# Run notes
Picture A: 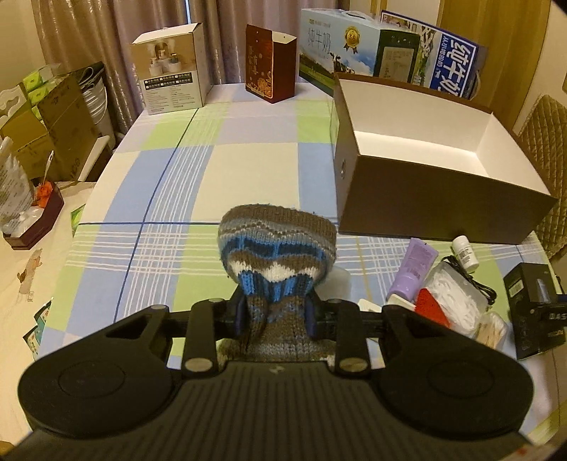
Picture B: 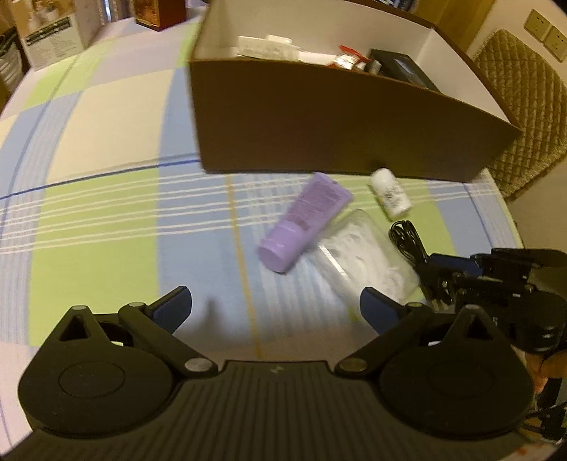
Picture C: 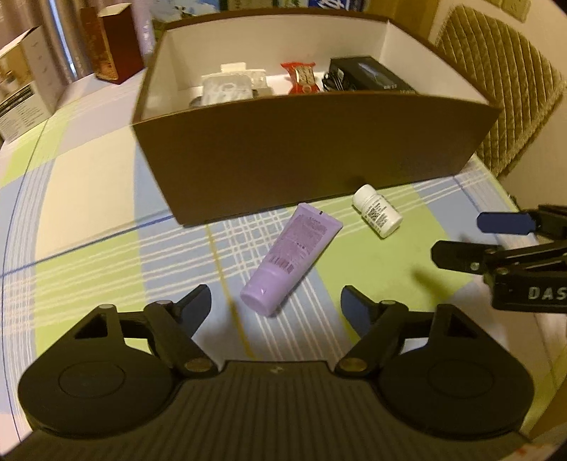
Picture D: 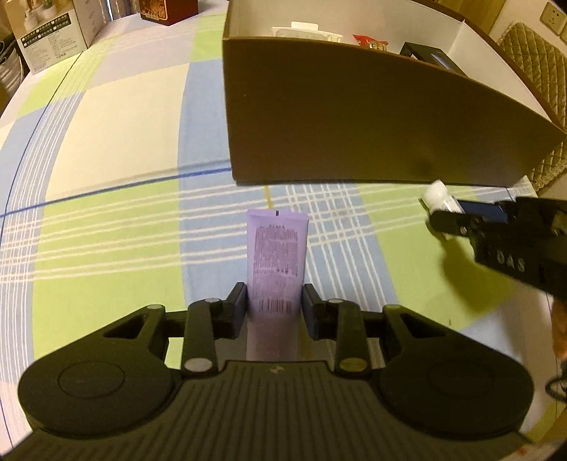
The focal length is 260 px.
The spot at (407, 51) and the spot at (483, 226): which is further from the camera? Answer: The spot at (407, 51).
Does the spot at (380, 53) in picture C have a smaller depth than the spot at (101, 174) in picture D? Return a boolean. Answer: False
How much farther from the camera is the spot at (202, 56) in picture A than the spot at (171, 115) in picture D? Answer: 26.4 cm.
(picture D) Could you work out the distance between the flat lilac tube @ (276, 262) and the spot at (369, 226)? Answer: Around 8.8 cm.
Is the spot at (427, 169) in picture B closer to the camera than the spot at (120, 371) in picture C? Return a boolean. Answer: False
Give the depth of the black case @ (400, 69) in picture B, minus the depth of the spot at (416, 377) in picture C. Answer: 24.8 cm.
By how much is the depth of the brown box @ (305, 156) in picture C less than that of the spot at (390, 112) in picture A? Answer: 22.6 cm.
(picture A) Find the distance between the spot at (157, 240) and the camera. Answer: Around 32.0 cm.
